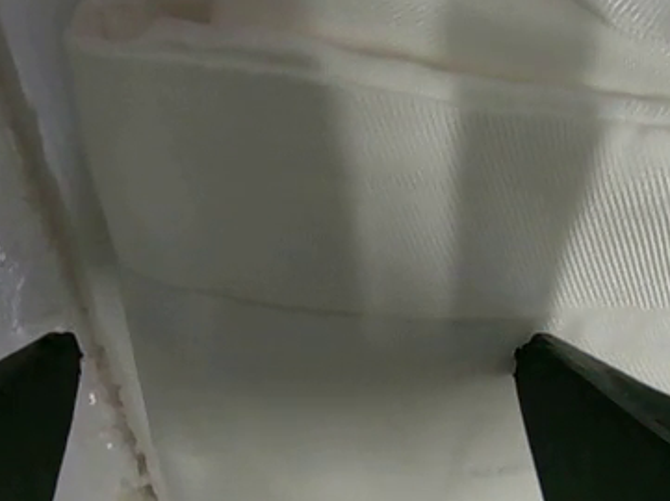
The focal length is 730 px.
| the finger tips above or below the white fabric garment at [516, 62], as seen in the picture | Below |
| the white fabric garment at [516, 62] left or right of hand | Right |
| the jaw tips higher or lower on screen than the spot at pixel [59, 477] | Higher |
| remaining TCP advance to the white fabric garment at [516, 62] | 2.0 centimetres |
